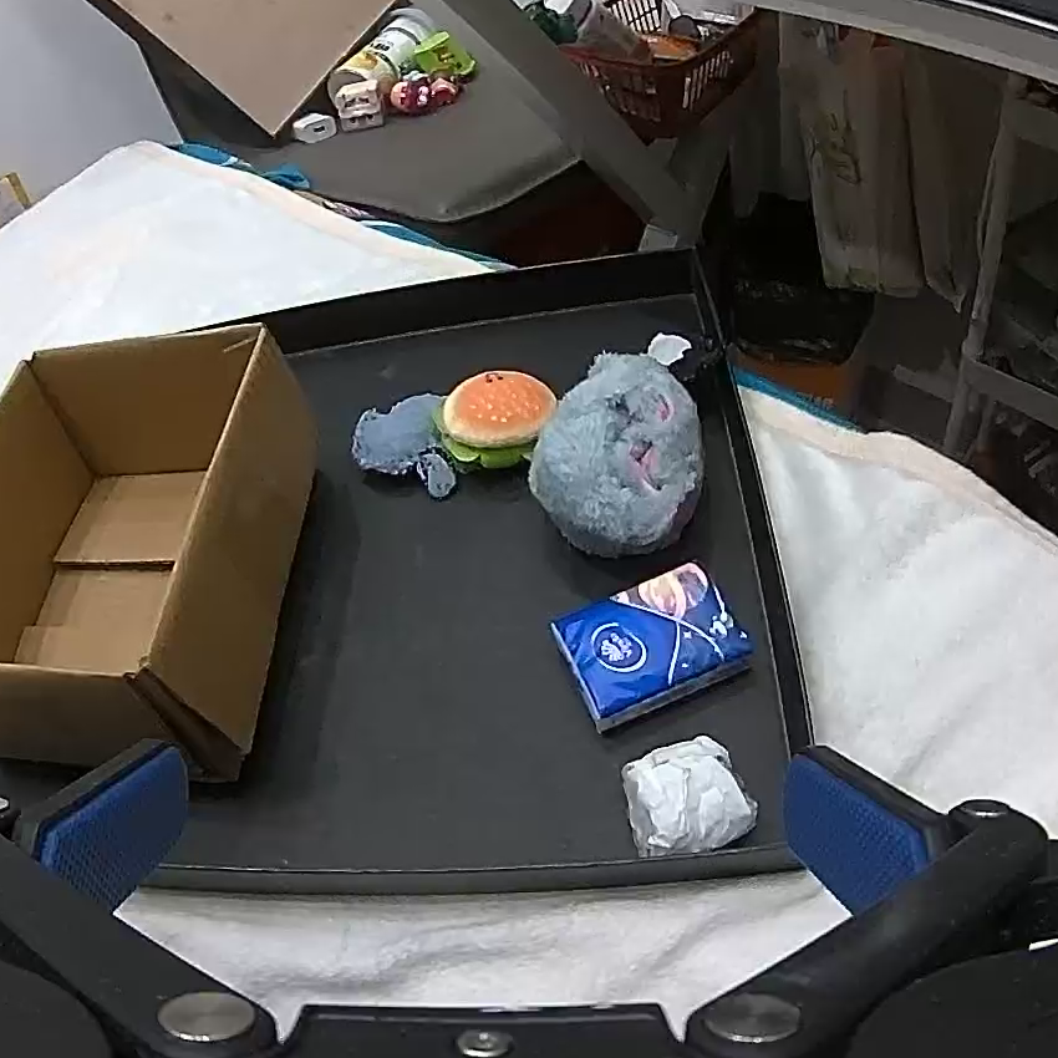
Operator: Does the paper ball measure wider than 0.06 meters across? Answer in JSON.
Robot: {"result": false}
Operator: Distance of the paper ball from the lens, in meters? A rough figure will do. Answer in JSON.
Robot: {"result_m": 0.32}
